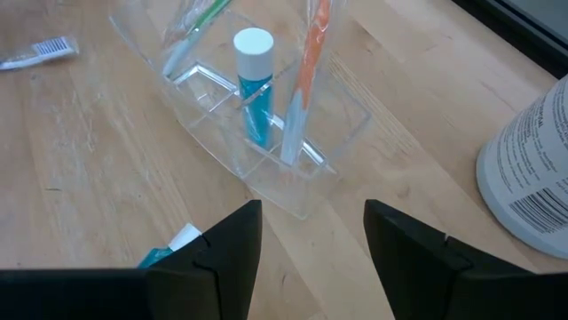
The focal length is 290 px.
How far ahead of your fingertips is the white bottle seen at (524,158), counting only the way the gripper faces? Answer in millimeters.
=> 68 mm
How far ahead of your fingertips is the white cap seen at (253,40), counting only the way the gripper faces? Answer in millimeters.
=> 75 mm
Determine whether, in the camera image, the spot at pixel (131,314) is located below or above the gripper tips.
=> below
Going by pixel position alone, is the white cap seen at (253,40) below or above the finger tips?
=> above
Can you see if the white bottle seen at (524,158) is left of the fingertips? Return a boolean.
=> false
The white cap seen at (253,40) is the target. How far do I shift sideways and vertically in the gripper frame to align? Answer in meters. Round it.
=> left by 0.03 m; up by 0.06 m
